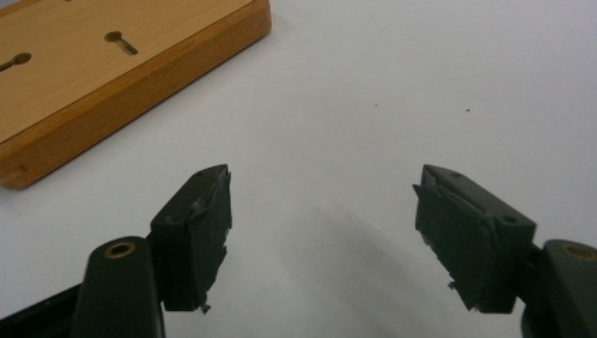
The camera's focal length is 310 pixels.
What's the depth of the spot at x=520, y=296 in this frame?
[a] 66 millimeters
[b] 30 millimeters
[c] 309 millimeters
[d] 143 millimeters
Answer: [a]
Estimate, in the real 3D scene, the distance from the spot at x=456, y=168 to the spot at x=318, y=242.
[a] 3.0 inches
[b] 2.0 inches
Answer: [a]
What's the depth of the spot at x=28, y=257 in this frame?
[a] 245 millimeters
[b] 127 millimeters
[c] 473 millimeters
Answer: [b]
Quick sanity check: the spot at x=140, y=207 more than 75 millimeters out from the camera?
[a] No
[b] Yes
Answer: [b]
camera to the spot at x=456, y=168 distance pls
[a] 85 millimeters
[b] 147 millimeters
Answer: [b]
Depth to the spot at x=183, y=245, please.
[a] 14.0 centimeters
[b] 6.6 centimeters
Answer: [b]
